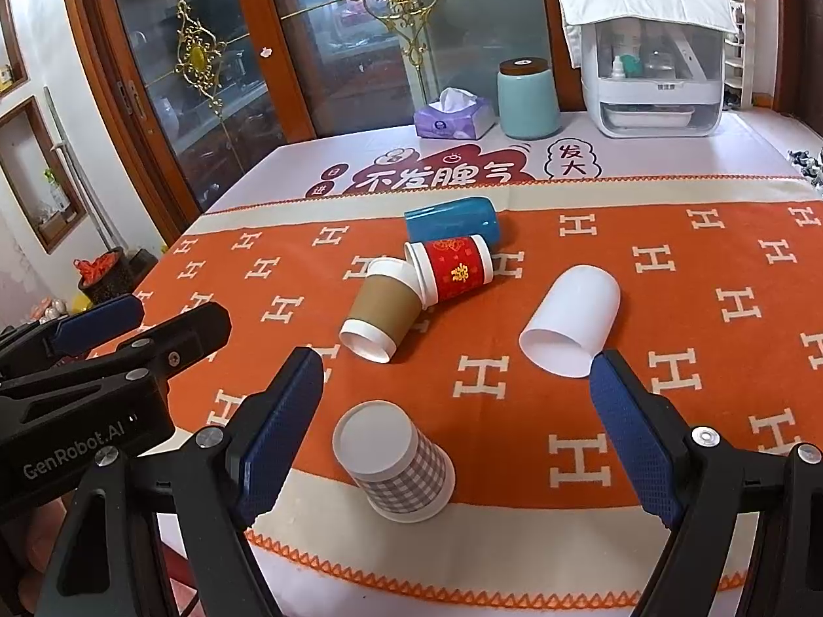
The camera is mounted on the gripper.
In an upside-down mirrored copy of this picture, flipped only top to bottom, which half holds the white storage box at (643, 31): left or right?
Right.
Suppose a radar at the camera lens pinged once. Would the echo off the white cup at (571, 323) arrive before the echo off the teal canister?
Yes.
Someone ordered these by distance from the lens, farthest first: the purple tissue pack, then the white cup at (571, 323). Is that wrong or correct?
Correct.
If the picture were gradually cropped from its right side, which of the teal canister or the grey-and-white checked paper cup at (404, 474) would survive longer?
The grey-and-white checked paper cup.
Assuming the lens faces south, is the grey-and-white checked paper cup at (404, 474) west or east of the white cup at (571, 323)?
East.
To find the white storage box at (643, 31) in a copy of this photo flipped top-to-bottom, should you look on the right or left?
Right.
